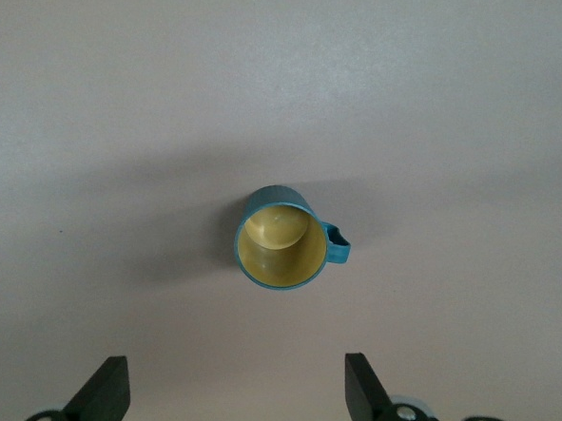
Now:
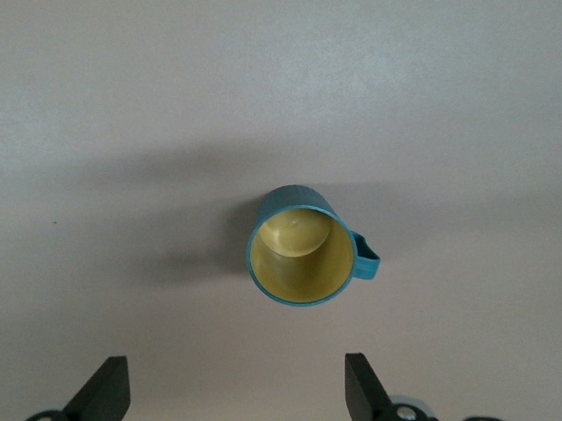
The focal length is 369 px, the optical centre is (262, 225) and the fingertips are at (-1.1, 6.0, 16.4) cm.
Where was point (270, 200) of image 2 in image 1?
[253, 199]
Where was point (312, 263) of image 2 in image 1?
[294, 253]
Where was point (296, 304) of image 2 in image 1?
[280, 288]
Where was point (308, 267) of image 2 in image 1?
[290, 257]
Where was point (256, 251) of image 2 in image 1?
[243, 245]
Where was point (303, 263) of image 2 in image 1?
[286, 254]
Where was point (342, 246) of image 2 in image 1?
[318, 237]
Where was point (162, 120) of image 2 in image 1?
[152, 132]
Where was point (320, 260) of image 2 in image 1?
[301, 250]
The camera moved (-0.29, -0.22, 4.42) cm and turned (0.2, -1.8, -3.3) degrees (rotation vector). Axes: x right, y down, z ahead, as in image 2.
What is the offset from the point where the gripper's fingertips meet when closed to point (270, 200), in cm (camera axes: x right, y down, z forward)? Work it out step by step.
Match in image 1: (253, 199)
Lens distortion: small
Without the rotation = (253, 199) rotated by (-0.2, 1.8, 3.3) degrees = (266, 200)
Shift in x = 266 - 270 = -4 px, too small to triangulate
Depth by eye ≈ 32.7 cm
Right of the camera = (x - centre x) · depth / focal length = (270 - 262) · 32.7 / 369 = 0.7 cm
Down from the camera = (y - centre y) · depth / focal length = (200 - 225) · 32.7 / 369 = -2.2 cm
Offset = (right, down, depth) - fingertips = (0.7, -2.2, 32.7) - (-1.1, 6.0, 16.4) = (1.8, -8.2, 16.3) cm
Between the fingers? no
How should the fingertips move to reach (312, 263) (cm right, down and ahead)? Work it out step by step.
Match in image 1: (294, 253)
Lens distortion: small
Without the rotation = (294, 253) rotated by (-0.2, 1.8, 3.3) degrees = (304, 257)
Shift in x = 304 - 312 = -8 px, too small to triangulate
Depth by eye ≈ 34.6 cm
Right of the camera = (x - centre x) · depth / focal length = (312 - 262) · 34.6 / 369 = 4.7 cm
Down from the camera = (y - centre y) · depth / focal length = (263 - 225) · 34.6 / 369 = 3.6 cm
Offset = (right, down, depth) - fingertips = (4.7, 3.6, 34.6) - (-1.1, 6.0, 16.4) = (5.8, -2.4, 18.2) cm
Between the fingers? no
